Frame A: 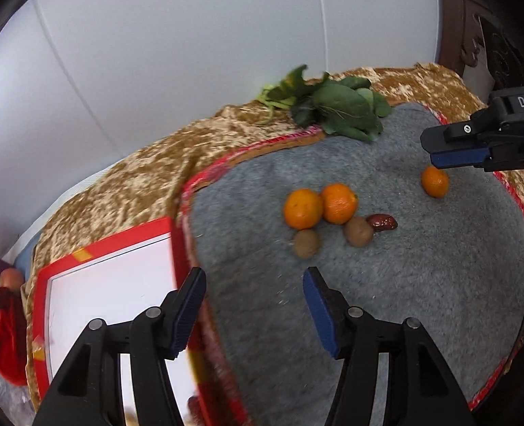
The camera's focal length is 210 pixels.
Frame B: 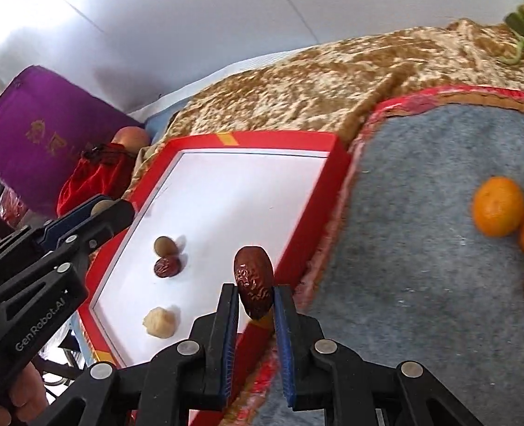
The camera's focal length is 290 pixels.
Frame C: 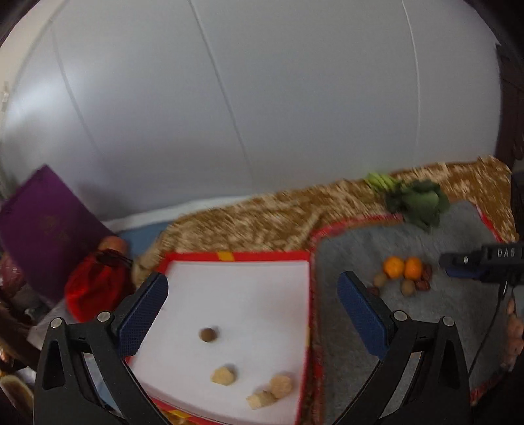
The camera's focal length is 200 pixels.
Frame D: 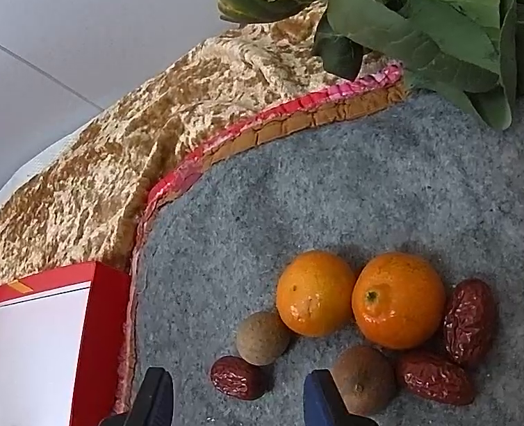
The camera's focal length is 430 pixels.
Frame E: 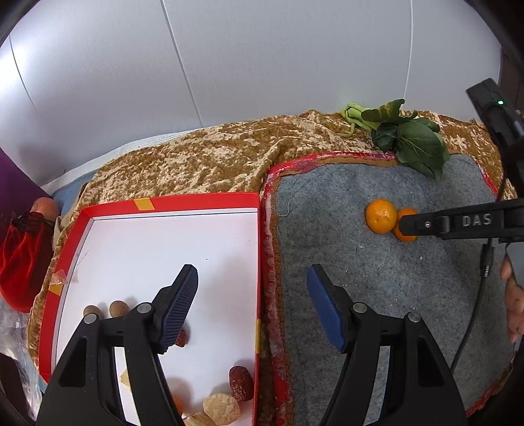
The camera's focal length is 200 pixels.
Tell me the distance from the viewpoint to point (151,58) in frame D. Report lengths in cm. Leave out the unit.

35.2

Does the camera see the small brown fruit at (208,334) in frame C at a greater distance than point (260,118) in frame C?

Nope

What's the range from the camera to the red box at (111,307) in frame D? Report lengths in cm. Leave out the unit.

23.9

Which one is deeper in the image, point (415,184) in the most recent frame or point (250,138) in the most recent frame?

point (250,138) in the most recent frame

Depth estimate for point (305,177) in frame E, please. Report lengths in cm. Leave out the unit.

21.2

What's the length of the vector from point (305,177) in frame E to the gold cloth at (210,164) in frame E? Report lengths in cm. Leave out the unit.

12.6

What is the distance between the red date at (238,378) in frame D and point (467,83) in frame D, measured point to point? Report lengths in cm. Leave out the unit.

14.7

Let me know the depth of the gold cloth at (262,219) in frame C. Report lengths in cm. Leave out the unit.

38.9

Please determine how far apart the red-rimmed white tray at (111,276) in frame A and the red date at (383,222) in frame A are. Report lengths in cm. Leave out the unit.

27.9

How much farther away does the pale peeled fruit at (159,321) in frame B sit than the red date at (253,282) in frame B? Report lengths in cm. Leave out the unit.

9.8

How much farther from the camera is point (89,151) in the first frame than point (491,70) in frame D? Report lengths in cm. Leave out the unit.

13.0

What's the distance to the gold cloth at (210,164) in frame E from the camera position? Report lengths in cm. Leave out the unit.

25.9

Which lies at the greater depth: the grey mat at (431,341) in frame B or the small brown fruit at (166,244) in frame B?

small brown fruit

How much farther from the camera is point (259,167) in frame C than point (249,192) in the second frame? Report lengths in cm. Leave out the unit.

16.1

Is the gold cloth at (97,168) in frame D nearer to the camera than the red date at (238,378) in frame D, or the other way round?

red date

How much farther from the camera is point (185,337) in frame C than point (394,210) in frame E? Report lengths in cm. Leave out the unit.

8.7

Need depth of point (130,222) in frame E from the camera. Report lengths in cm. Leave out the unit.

22.4

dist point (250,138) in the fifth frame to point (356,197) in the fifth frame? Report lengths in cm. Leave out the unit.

16.8

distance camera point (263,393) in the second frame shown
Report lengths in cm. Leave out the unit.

14.9

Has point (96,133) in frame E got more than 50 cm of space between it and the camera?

Nope

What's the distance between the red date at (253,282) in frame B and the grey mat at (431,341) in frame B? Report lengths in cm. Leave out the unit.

10.3

